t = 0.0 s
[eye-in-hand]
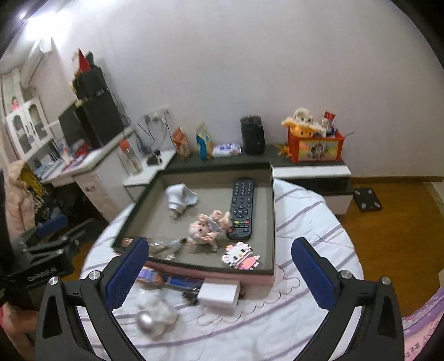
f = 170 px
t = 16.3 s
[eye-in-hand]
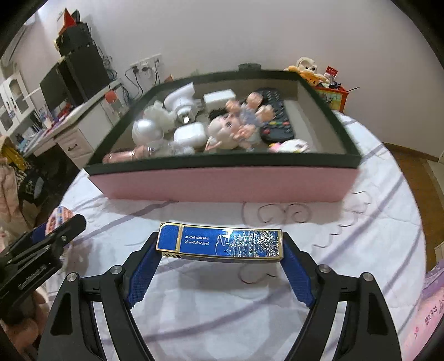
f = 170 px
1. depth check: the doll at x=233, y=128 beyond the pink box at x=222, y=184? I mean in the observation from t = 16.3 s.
Yes
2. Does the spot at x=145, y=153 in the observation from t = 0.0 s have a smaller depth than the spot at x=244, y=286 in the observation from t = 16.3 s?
No
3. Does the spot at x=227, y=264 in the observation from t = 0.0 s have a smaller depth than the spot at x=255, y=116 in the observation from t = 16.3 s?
No
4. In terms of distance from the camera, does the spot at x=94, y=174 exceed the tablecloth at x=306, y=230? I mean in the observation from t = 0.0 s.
Yes
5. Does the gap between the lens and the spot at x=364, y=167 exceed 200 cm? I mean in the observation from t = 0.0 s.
No
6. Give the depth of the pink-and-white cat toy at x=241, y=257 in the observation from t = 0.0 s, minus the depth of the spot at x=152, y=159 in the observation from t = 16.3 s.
10.3 cm
